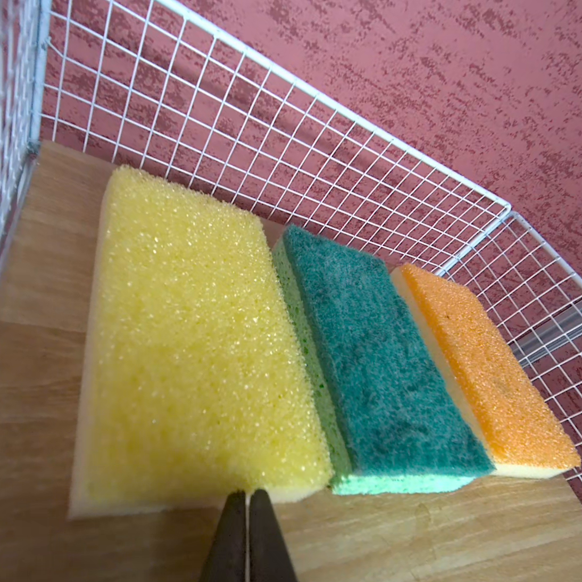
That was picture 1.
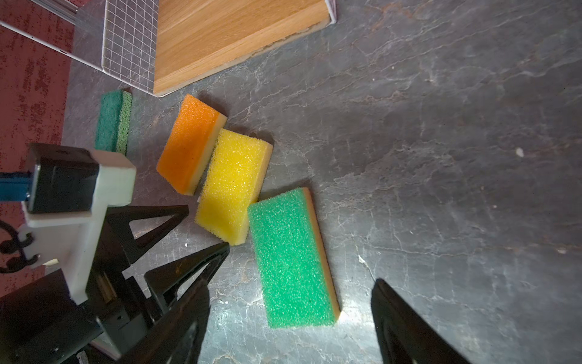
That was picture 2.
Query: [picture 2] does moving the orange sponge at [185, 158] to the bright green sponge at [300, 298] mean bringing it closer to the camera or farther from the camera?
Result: closer
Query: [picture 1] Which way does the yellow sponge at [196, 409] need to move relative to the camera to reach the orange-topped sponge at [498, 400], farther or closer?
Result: farther
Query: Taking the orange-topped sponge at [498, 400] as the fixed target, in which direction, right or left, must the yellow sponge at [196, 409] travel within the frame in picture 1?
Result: right
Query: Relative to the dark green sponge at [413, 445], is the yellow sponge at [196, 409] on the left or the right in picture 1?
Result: left
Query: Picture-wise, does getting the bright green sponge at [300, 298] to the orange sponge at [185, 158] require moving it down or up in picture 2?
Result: up
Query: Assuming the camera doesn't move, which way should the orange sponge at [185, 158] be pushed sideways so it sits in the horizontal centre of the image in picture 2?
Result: right
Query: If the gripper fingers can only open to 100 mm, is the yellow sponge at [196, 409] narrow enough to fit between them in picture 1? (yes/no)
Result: yes
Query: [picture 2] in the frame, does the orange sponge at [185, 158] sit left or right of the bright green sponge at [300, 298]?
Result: left
